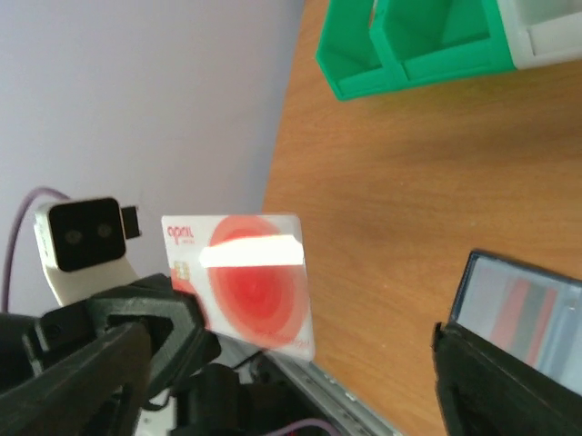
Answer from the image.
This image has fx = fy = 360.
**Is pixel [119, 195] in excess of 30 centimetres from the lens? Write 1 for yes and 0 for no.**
1

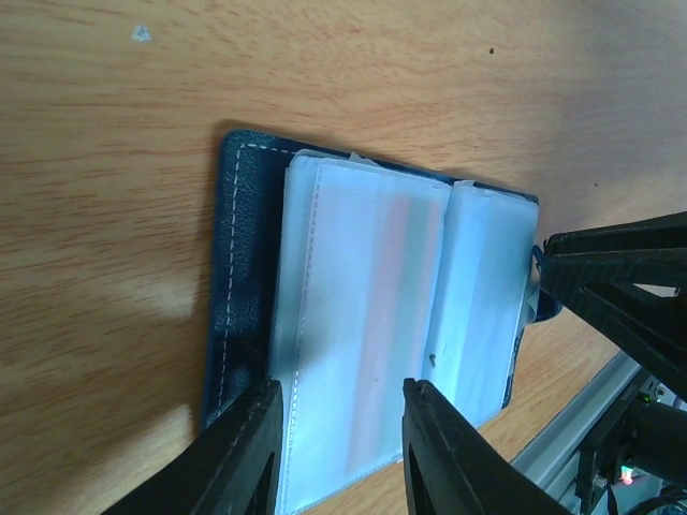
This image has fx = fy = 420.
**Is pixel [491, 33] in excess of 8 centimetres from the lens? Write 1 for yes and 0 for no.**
1

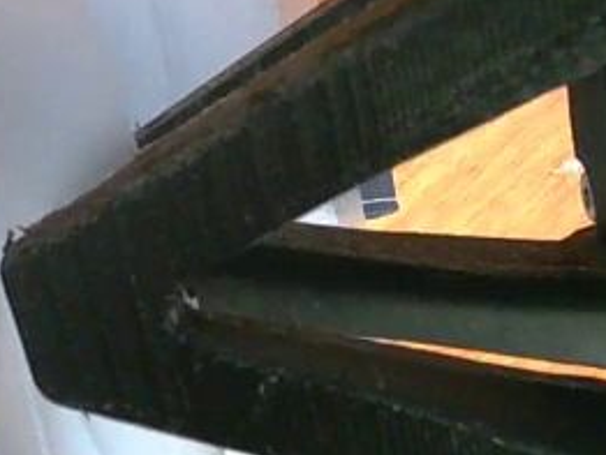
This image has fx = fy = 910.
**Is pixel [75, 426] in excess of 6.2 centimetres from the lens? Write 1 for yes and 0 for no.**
1

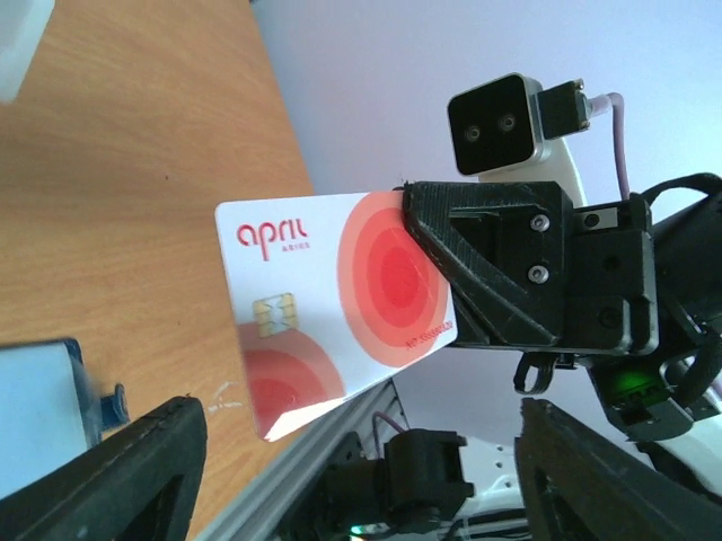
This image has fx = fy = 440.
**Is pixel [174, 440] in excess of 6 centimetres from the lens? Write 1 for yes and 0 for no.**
1

